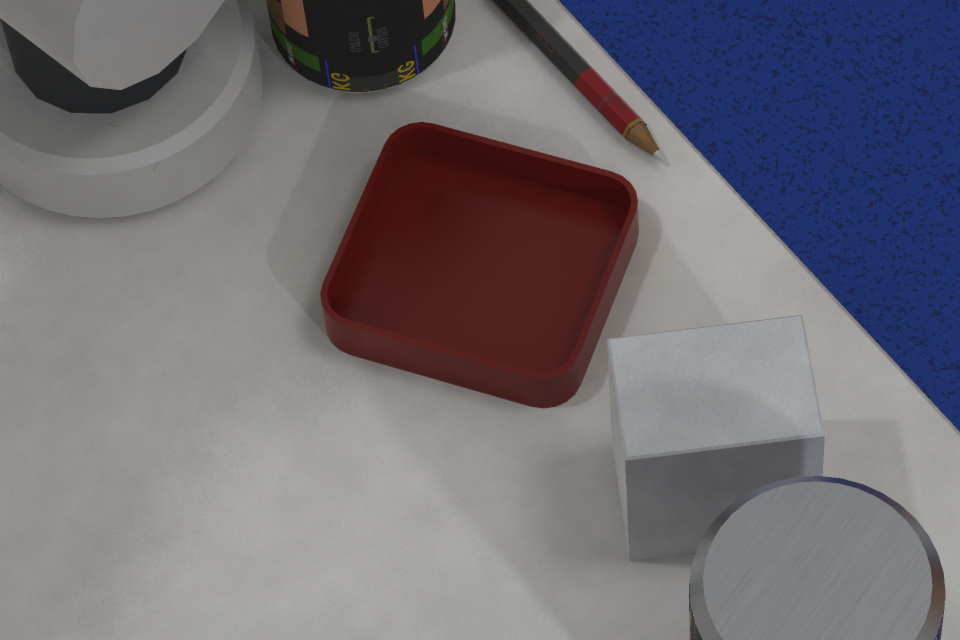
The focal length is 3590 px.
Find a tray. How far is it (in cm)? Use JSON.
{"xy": [481, 264], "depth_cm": 122.5}
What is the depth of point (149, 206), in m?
1.241
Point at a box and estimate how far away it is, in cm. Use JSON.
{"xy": [708, 424], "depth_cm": 111.3}
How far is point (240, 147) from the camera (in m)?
1.254
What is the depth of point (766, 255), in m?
1.224
